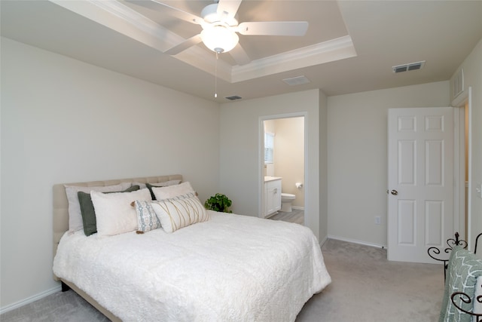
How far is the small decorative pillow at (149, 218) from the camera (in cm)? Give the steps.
Edge pixels: (145, 200), (145, 232)
Actual span ≈ 31.2 cm
Apparent span = 232 − 200 = 32 px
Focal length ≈ 240 px
Distance from the camera = focal length × actual span / apparent span = 240 × 31.2 / 32 = 234.0 cm
